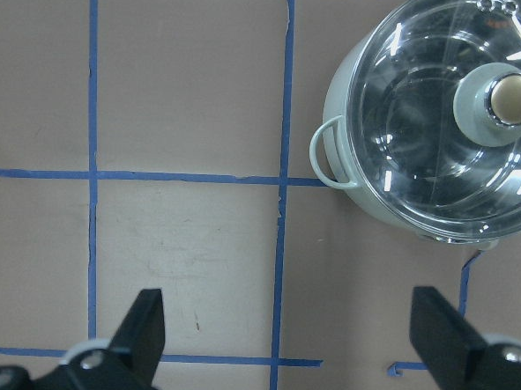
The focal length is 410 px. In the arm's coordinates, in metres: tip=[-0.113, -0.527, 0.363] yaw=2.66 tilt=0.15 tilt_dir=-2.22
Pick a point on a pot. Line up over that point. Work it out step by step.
Pot: at (424, 132)
Going straight down, the gripper lands at: (265, 212)
Offset right in the picture ≈ 0.167 m
Offset up in the picture ≈ 0.089 m
Picture right, in the arm's axes = (cos(yaw), sin(yaw)) = (cos(2.66), sin(2.66)) = (-0.886, 0.463)
Picture up, in the arm's axes = (-sin(yaw), cos(yaw)) = (-0.463, -0.886)
Move = offset right × picture right + offset up × picture up = 0.167 × (-0.886, 0.463) + 0.089 × (-0.463, -0.886) = (-0.189, -0.002) m
New position = tip + move = (-0.113, -0.527) + (-0.189, -0.002) = (-0.302, -0.529) m
Length of the move = √((-0.189)² + (-0.002)²) = 0.189 m
Lined up to begin with (within 0.02 m)? 0.189 ≥ 0.02, so no
